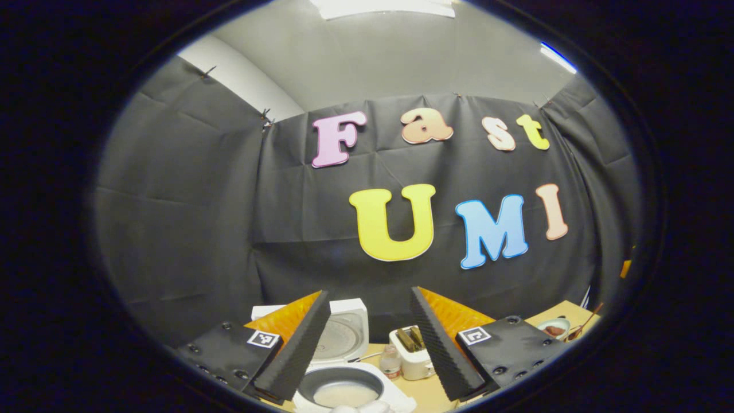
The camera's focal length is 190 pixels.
What distance is the surface at [382, 144] from the camera at? Tell me briefly. It's about 84.0 centimetres away.
So how far is the surface at [230, 120] from the surface at [408, 282]? Tell me briefly. Estimated: 128.9 centimetres.
How much distance separates the camera from the surface at [389, 176]? Tell me briefly. The depth is 79.6 centimetres.
Range to the surface at [507, 231]? Tell me briefly. Roughly 64.2 centimetres from the viewpoint.
Give me the direct distance from the surface at [337, 113] to the surface at [382, 144]. Tell me briefly. Best guess: 39.2 centimetres.
how far away is the surface at [408, 282] from the camera in this shot
Tell me briefly. The depth is 69.3 centimetres.
Nearer to camera: the surface at [337, 113], or the surface at [437, 330]? Tell me briefly. The surface at [437, 330].
